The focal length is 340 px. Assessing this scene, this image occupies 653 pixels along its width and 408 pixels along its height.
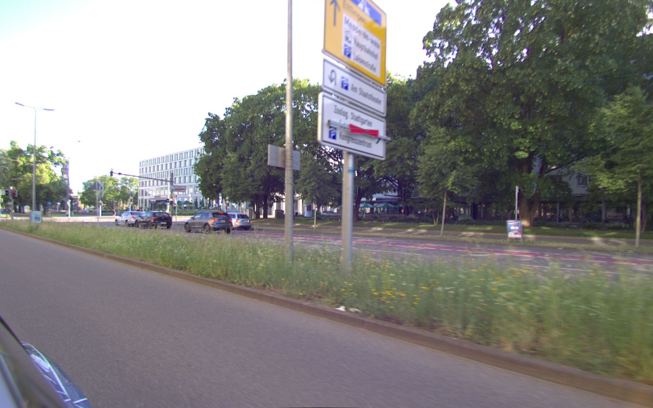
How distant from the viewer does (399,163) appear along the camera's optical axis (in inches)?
1187

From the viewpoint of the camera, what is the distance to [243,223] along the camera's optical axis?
2785 centimetres

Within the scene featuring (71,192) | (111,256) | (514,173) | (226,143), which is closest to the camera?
(111,256)

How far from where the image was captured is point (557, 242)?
18.7 meters

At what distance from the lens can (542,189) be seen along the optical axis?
71.2 feet

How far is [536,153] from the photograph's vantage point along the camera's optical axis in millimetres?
23432

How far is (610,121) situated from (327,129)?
63.4 feet

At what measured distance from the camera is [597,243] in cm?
1796

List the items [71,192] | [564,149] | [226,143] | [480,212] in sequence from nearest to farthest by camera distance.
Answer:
[564,149] → [226,143] → [480,212] → [71,192]

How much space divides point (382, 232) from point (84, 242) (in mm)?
19921

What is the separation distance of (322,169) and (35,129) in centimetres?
2130

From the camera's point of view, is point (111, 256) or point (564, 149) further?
point (564, 149)

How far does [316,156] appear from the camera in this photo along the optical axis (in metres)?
30.6

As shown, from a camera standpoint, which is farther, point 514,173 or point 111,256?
point 514,173

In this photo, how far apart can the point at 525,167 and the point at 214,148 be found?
32353 millimetres

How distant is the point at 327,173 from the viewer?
3182 cm

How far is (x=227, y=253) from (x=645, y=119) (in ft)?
60.2

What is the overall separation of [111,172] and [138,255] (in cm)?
3437

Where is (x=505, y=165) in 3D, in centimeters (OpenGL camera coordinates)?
(1105, 221, -2036)

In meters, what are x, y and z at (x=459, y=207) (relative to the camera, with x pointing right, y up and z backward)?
(10.79, -0.37, -26.45)

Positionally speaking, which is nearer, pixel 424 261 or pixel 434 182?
pixel 424 261

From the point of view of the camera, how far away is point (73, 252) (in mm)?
11691

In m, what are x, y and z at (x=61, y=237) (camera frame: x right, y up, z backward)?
(-11.60, -1.50, -15.12)
